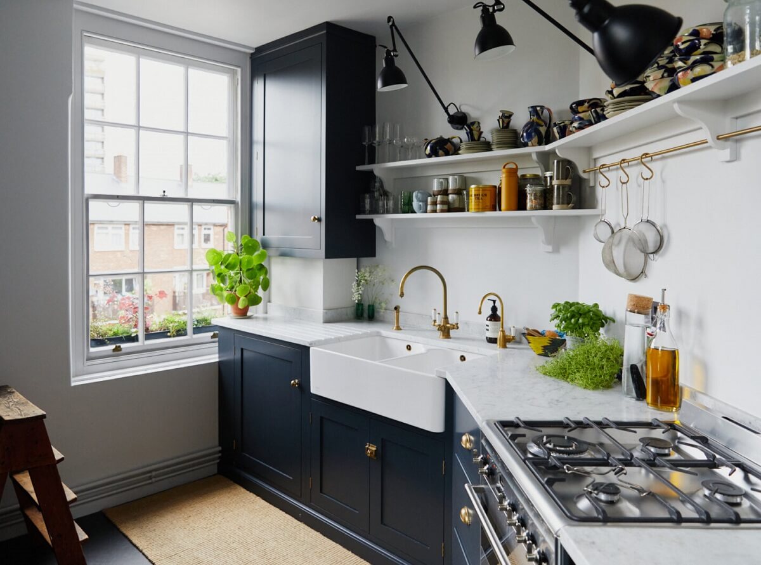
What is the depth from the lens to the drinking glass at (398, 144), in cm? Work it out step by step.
Edges: (398, 124), (398, 161)
Real size parallel to the image plane ~ 20.0 cm
Size in pixels = 161 - 124 = 37 px
Focal length ~ 580 px
Depth = focal length * real size / size in pixels = 580 * 20.0 / 37 = 313.5 cm
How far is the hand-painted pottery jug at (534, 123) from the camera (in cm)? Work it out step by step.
Edges: (535, 105), (535, 146)
Real size parallel to the image plane ~ 18.1 cm
Size in pixels = 146 - 105 = 41 px
Depth = focal length * real size / size in pixels = 580 * 18.1 / 41 = 256.0 cm
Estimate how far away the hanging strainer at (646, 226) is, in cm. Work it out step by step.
Edges: (640, 156), (655, 255)
Real size parallel to the image plane ~ 33.6 cm
Size in pixels = sqrt((655 - 640)**2 + (255 - 156)**2) = 100 px
Depth = focal length * real size / size in pixels = 580 * 33.6 / 100 = 194.9 cm
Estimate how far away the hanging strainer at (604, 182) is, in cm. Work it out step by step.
Edges: (602, 166), (602, 244)
Real size parallel to the image plane ~ 30.1 cm
Size in pixels = 244 - 166 = 78 px
Depth = focal length * real size / size in pixels = 580 * 30.1 / 78 = 223.8 cm
